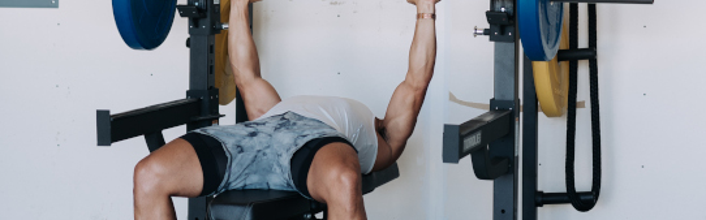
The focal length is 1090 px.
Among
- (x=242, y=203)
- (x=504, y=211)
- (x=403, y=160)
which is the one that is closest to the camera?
(x=242, y=203)

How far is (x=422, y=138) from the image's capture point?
12.7ft

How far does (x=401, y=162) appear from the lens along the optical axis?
3920 mm

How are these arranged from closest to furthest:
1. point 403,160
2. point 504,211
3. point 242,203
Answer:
point 242,203
point 504,211
point 403,160

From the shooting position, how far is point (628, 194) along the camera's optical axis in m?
3.70

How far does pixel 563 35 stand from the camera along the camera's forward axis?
11.6 feet

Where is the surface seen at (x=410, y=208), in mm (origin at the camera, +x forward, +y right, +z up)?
(3912, 208, -355)

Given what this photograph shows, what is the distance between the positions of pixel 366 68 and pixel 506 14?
3.08 ft

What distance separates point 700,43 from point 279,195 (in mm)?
1621

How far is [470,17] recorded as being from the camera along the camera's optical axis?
12.4 feet

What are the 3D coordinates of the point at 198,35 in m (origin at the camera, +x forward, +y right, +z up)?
(3.38, -0.48, 0.23)

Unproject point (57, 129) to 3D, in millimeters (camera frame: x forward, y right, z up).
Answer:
(4221, -1140, -76)

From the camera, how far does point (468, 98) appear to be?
12.5 feet

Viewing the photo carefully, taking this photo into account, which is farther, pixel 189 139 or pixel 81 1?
pixel 81 1

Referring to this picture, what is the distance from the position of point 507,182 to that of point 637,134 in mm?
728

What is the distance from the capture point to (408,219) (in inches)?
154

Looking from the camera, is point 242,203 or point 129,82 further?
point 129,82

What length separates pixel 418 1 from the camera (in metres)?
3.10

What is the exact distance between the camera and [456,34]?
12.4 feet

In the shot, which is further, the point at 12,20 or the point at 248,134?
the point at 12,20

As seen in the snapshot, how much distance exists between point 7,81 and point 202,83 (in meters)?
1.25

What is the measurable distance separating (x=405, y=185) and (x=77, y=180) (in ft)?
4.23

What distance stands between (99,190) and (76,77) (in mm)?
443
